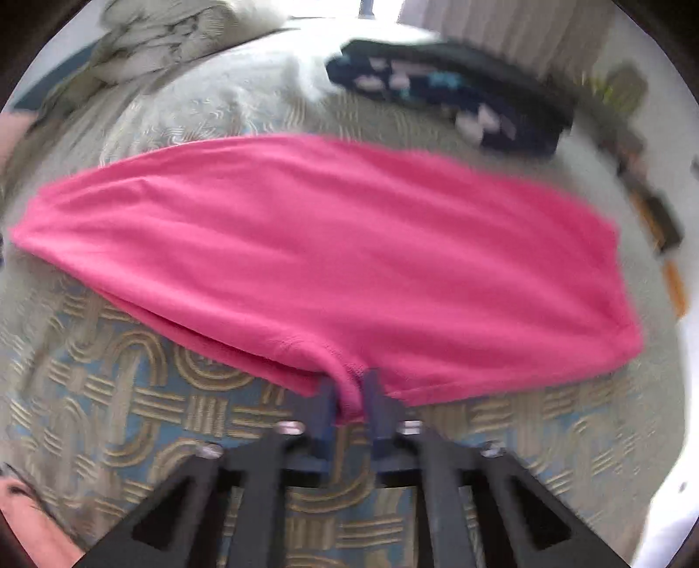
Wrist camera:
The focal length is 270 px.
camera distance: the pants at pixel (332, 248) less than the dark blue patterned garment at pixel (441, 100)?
Yes
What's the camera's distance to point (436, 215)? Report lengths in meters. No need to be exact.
0.17 metres
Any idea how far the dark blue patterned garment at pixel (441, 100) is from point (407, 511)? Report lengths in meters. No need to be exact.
0.37 metres
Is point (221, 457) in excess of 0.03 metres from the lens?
Yes
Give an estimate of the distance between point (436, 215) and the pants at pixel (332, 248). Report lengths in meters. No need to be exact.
0.08 metres
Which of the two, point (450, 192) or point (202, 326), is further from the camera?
Point (450, 192)
